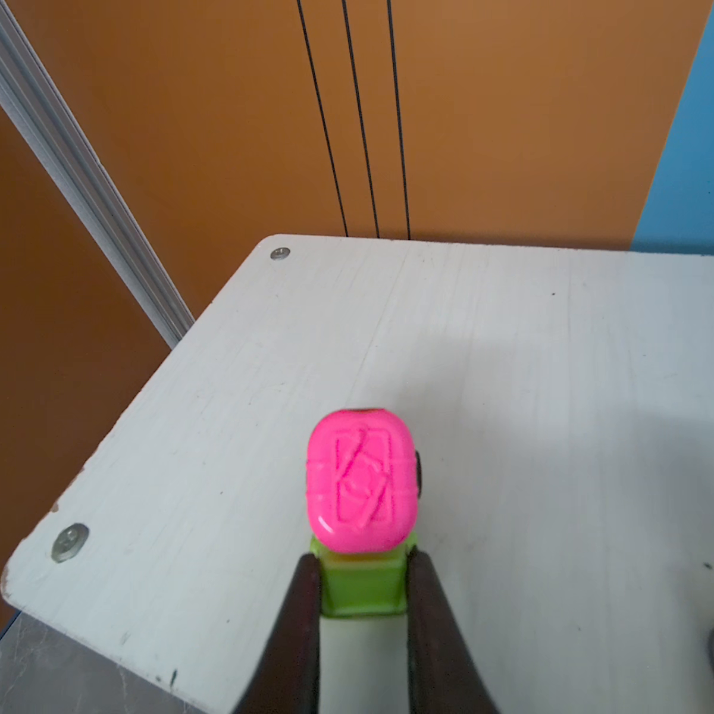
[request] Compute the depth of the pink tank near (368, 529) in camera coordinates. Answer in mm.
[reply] 75 mm
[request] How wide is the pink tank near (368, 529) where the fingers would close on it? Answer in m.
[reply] 0.022 m
